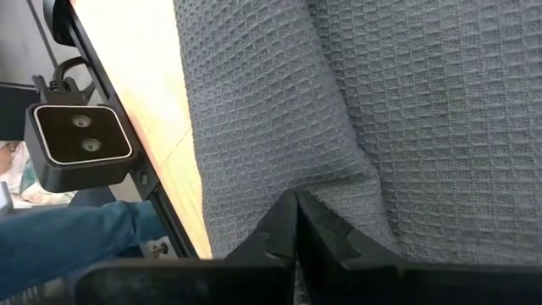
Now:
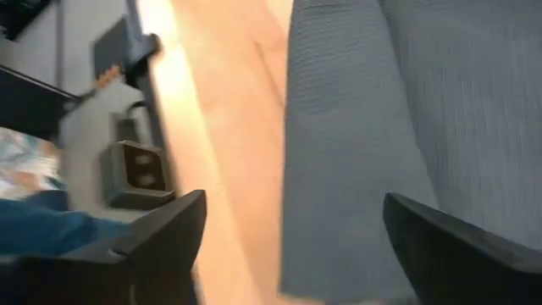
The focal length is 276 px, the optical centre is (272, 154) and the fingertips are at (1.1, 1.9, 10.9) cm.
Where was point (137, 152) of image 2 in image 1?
[73, 112]
